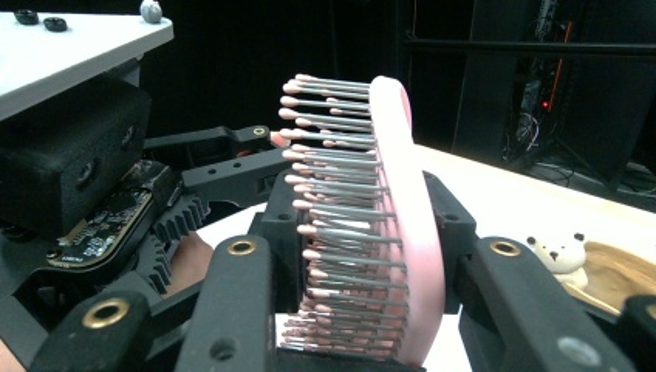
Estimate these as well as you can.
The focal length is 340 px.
How far does the bristles near (333,202) sit from the spot at (615,98)? [m] Reply in plain English. Around 1.75 meters, point to point.
Depth to the spot at (615,98), please. [m] Reply in plain English. It's about 1.35 meters away.
What is the depth value of the bristles near (333,202)? [m] Reply in plain English. Estimated at 0.09 meters.
What is the distance between the camera and the spot at (416,42)? [m] Reply in plain English. The spot at (416,42) sits about 1.31 meters away.
i need the depth for the spot at (427,161)
[m] Reply in plain English. That's 0.58 meters.
